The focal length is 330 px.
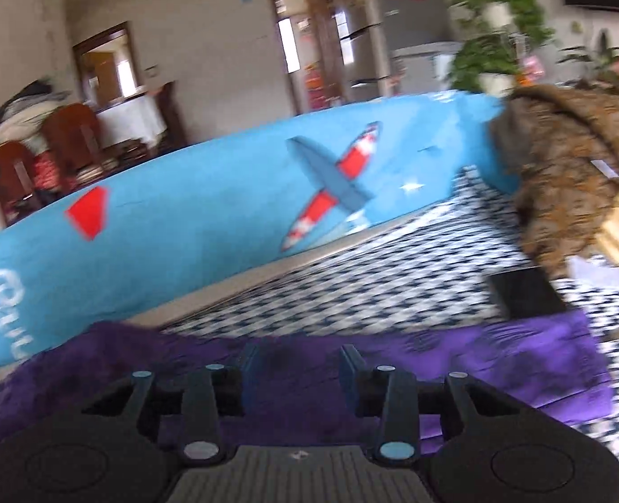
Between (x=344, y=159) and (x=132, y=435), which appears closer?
(x=132, y=435)

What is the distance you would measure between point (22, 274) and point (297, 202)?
1.226 ft

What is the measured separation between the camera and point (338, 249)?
15.99 inches

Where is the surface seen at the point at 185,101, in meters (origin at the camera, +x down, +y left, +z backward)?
(-1.803, 1.449, -3.479)

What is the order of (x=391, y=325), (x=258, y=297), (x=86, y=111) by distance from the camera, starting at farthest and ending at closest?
(x=86, y=111), (x=258, y=297), (x=391, y=325)

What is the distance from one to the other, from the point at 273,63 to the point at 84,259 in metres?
3.926

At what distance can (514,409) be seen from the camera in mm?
63

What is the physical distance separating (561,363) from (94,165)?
1844mm

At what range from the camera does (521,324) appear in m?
0.232

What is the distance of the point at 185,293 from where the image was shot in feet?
1.239

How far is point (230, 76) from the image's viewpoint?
346.8 centimetres

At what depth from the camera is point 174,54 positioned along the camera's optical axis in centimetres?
322.4

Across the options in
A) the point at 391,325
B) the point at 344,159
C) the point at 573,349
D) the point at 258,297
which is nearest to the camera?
the point at 573,349

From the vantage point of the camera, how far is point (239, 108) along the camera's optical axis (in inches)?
143.43

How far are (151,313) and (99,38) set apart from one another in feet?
14.546

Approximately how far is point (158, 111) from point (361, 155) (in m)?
1.727

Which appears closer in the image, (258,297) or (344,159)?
(258,297)

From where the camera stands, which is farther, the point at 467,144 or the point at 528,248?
the point at 467,144

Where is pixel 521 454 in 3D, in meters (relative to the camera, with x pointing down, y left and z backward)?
(0.038, -0.042, -0.046)

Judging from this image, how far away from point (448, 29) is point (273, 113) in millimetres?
2492

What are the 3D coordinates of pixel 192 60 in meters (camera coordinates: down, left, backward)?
(-2.283, 1.348, -3.295)

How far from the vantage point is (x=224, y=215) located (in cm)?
38.4

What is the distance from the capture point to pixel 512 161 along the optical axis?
0.349 meters
